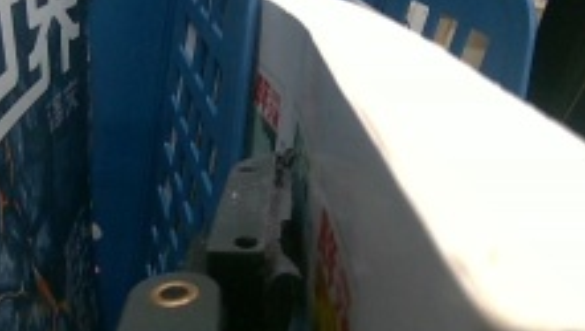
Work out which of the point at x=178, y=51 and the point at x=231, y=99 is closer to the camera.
point at x=231, y=99
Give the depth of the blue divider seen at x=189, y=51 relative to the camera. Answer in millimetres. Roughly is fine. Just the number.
182
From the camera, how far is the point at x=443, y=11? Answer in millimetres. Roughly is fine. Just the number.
196
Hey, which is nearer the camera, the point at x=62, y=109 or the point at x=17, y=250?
point at x=17, y=250
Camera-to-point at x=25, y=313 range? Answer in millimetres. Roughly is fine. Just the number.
154
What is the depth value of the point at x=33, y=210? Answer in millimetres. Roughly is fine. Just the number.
163
